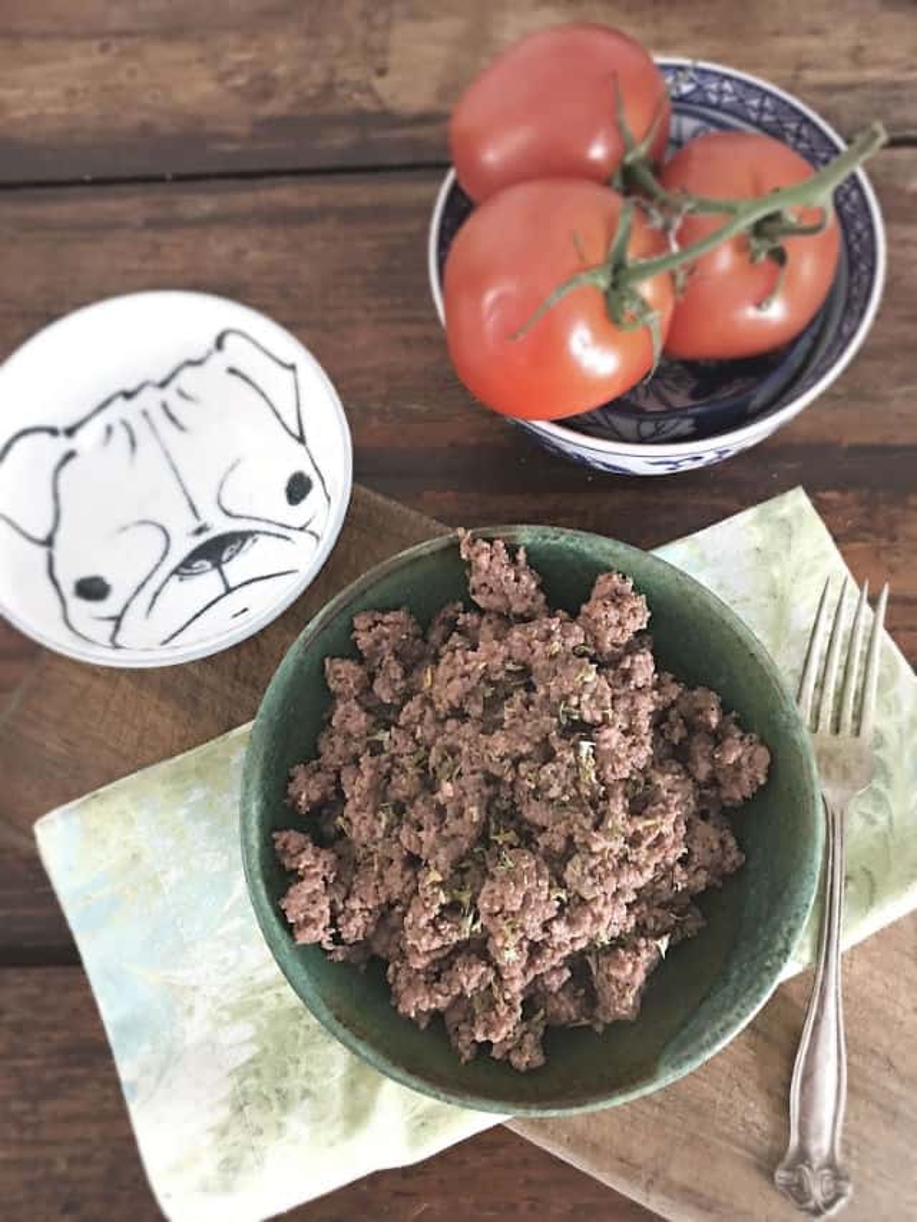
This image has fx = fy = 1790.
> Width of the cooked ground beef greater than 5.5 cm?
Yep
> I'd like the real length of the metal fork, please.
Approximately 18.3 cm
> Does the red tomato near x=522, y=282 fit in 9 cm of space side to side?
Yep
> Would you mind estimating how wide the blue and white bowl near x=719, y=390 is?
Approximately 13.5 cm
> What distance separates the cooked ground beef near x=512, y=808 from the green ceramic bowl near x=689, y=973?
Approximately 6.6 cm
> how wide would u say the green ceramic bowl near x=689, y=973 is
Approximately 15.8 cm
